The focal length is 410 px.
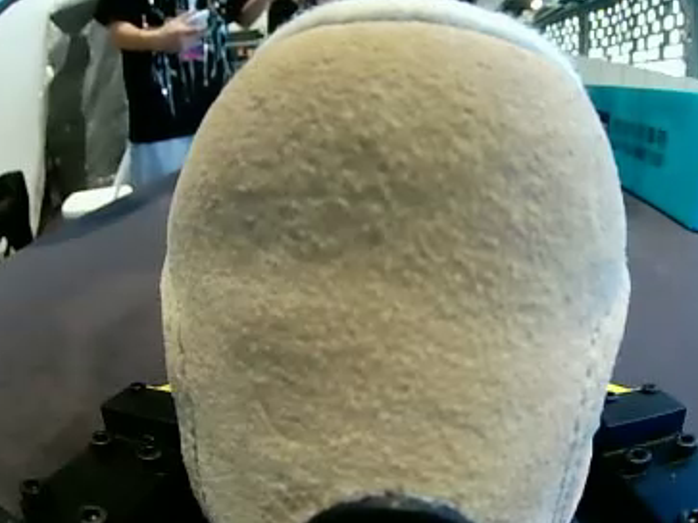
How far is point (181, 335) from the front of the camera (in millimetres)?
58

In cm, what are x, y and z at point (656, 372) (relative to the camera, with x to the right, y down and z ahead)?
(14.0, 5.7, 14.4)

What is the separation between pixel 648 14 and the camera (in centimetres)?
416.4

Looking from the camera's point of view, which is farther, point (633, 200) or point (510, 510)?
point (633, 200)

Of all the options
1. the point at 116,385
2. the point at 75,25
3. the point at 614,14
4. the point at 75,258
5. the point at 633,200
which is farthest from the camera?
the point at 614,14

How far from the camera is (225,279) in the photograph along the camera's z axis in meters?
0.054

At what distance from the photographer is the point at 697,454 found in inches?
1.87

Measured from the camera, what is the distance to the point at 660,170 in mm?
348

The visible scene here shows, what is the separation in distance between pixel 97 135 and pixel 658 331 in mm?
2888

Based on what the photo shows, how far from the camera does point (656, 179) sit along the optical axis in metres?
0.357

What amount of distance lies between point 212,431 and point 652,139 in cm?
50.8

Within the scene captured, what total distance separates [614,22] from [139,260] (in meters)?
7.358

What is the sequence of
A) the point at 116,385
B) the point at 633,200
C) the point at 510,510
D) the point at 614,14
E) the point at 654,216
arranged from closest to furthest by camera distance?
1. the point at 510,510
2. the point at 116,385
3. the point at 654,216
4. the point at 633,200
5. the point at 614,14

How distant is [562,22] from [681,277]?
6.953 meters

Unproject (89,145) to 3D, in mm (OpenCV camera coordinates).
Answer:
(-1778, -717, 2245)

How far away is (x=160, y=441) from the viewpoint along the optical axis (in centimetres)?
7.1

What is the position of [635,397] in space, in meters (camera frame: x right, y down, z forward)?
(0.061, 0.032, 0.068)

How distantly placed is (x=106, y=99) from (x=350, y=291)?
280.0 centimetres

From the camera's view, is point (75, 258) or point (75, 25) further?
point (75, 25)

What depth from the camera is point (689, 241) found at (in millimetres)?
276

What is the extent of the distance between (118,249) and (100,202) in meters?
1.614

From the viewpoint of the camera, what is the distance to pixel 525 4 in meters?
5.188

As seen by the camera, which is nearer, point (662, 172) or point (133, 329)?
point (133, 329)
